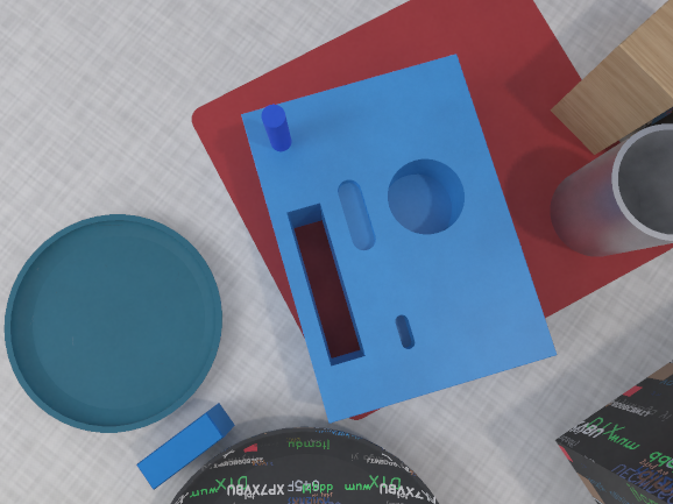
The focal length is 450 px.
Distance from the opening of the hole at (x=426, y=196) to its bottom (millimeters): 31
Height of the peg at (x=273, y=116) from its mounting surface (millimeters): 37
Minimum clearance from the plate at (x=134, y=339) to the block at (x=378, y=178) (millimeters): 53
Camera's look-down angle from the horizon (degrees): 82
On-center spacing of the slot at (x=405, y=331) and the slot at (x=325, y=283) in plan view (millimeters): 58
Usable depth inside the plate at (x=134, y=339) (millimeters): 9
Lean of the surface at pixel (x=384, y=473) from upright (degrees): 60
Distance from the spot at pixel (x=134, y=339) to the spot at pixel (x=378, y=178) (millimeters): 210
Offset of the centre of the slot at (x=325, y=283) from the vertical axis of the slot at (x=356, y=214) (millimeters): 48
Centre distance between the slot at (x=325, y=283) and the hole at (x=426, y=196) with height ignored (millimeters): 85
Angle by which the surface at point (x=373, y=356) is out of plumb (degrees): 90
